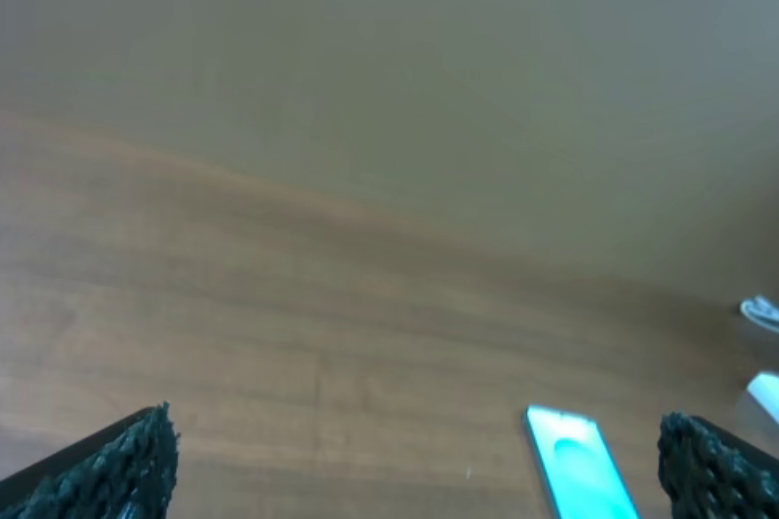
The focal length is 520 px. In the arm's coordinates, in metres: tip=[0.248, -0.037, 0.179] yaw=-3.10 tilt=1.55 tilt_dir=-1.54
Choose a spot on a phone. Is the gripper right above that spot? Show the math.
Phone: pixel (597, 513)
Going straight down, the gripper lands: below the image
Offset right in the image ≈ 0.201 m
Offset up in the image ≈ 0.168 m
Image right, in the arm's axes = (cos(yaw), sin(yaw)) = (cos(-3.10), sin(-3.10)) = (-0.999, -0.042)
Image up, in the arm's axes = (-sin(yaw), cos(yaw)) = (0.042, -0.999)
Move = offset right × image right + offset up × image up = 0.201 × (-0.999, -0.042) + 0.168 × (0.042, -0.999) = (-0.194, -0.176) m
New position = tip + move = (0.248, -0.037) + (-0.194, -0.176) = (0.054, -0.213) m
Distance to move = √((-0.194)² + (-0.176)²) = 0.262 m
Lined up (within 0.02 m)? 0.262 ≥ 0.02, so no
